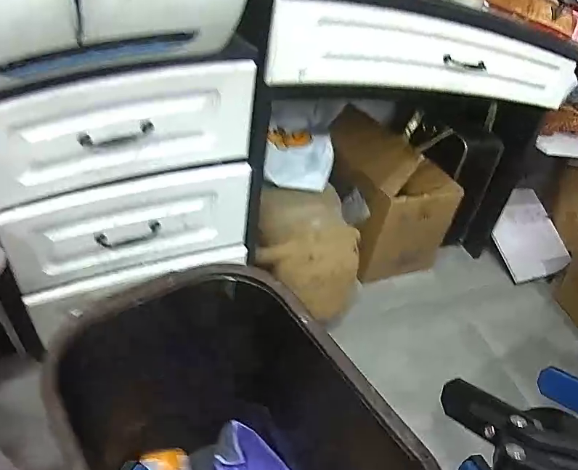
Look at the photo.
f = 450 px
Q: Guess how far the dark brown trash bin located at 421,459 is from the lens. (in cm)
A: 25.9
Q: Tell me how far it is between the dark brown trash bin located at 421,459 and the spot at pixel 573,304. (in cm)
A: 121.1
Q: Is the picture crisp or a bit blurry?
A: A bit blurry
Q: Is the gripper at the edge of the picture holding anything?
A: Nothing that can be seen
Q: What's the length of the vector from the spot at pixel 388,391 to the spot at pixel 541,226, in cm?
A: 92.2
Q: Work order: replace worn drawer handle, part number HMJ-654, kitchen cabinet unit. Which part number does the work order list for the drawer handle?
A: The work order lists part number HMJ-654.
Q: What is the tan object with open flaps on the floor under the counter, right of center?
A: An open cardboard box
